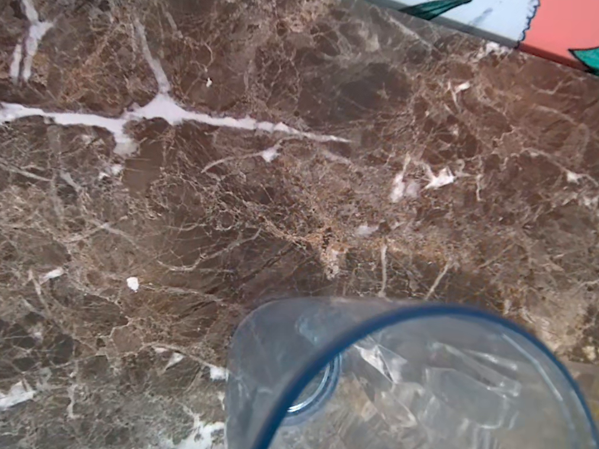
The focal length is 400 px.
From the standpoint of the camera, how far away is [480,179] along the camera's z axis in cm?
25.4

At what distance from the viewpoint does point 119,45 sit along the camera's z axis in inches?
8.01

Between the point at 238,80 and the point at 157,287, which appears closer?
the point at 157,287

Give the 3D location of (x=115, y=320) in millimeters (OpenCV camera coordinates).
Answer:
(-92, 45, 191)

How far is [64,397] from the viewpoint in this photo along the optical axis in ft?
0.60

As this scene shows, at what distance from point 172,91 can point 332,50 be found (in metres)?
0.09

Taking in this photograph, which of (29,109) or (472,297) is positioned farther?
(472,297)

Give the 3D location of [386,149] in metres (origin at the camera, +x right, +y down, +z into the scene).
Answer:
(0.050, -0.040, 0.239)

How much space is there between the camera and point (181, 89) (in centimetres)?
21.0

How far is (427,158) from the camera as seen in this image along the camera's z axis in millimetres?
245

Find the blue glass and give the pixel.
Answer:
(458,428)

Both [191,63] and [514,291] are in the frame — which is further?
[514,291]

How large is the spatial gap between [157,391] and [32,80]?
0.511ft

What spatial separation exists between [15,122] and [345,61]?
0.572ft

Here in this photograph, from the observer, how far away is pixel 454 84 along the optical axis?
0.25m

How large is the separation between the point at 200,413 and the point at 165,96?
0.507 feet

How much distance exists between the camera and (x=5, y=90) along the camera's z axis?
18.7cm

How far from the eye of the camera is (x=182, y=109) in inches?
8.23
